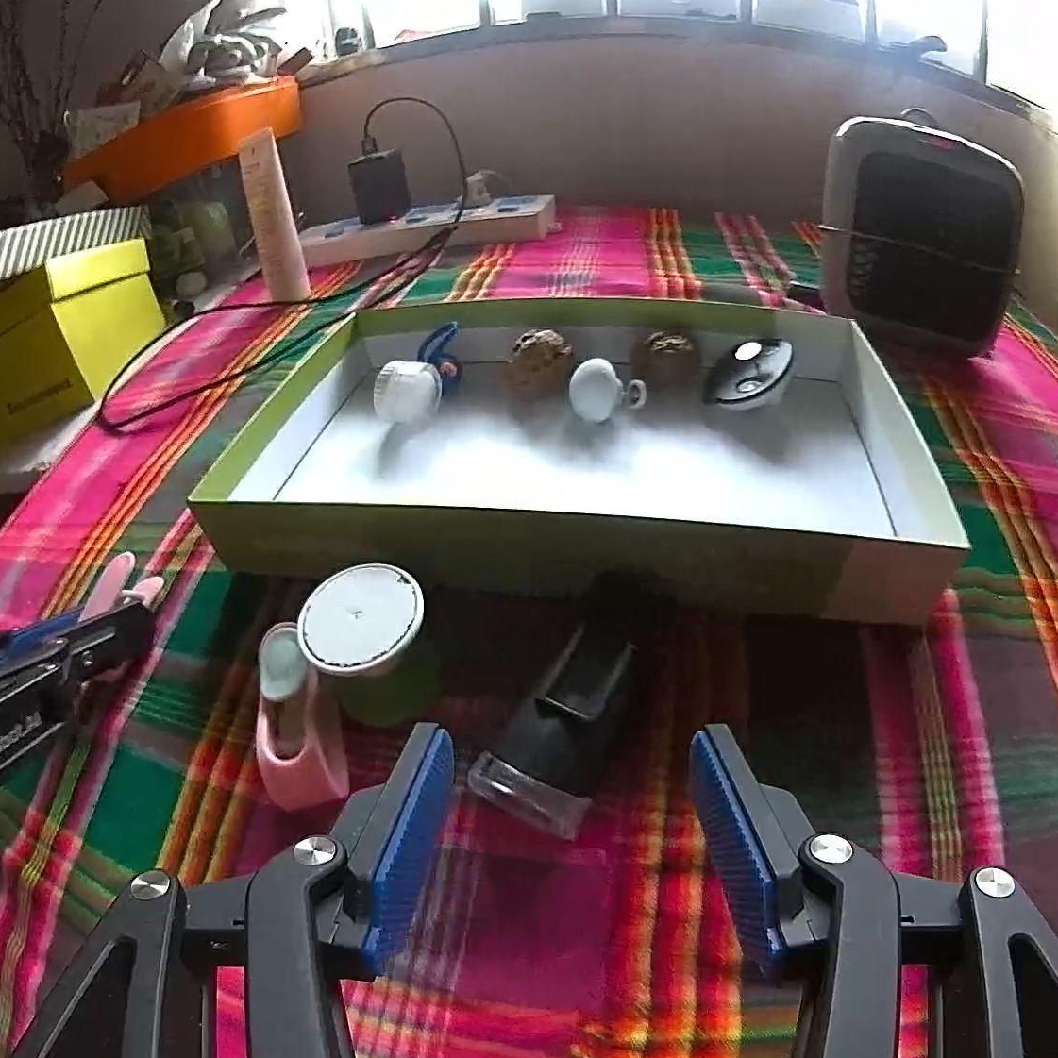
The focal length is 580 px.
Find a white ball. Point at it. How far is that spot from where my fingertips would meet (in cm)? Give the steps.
Where the fingertips would meet: at (570, 751), depth: about 12.9 cm
White ball: at (599, 389), depth: about 21.4 cm
Forward = object depth - fingertip depth = 21.4 - 12.9 = 8.5 cm
Right of the fingertips: about 1.2 cm
Down from the fingertips: about -11.4 cm
Total distance = sqrt(forward^2 + right^2 + down^2) = sqrt(8.5^2 + 1.2^2 + (-11.4)^2) = 14.3 cm
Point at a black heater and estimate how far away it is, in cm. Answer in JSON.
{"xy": [920, 243], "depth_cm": 22.3}
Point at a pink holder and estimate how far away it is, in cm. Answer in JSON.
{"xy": [297, 724], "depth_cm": 13.1}
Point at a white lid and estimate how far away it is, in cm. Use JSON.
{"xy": [363, 629], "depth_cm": 13.4}
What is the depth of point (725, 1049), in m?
0.09
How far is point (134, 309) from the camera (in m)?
0.36
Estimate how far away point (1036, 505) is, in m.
0.19
